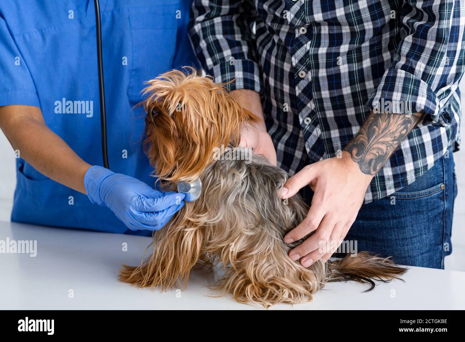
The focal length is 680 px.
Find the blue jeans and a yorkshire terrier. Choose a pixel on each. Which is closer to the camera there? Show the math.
Blue jeans: at (411, 219), depth ≈ 122.4 cm
Yorkshire terrier: at (229, 203), depth ≈ 105.7 cm
Depths: 105.7 < 122.4
Closer to the camera: yorkshire terrier
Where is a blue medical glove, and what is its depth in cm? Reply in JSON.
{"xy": [131, 199], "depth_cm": 106.5}
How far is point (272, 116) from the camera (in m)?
1.334
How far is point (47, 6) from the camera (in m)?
1.259
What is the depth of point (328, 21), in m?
1.179
